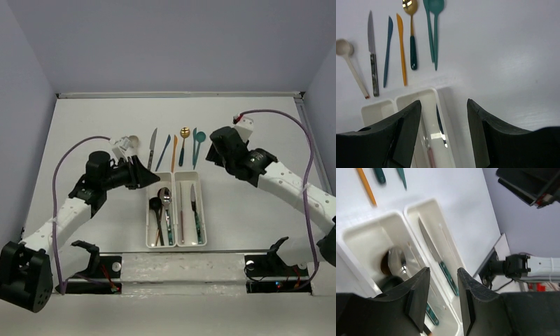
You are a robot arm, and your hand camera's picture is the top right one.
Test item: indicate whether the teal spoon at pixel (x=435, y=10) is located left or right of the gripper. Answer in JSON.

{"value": "left"}

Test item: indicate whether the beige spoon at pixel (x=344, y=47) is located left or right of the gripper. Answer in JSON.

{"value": "left"}

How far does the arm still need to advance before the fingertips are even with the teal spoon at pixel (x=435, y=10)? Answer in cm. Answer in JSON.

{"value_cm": 26.2}

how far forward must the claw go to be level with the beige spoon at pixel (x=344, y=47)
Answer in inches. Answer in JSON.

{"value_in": 9.9}

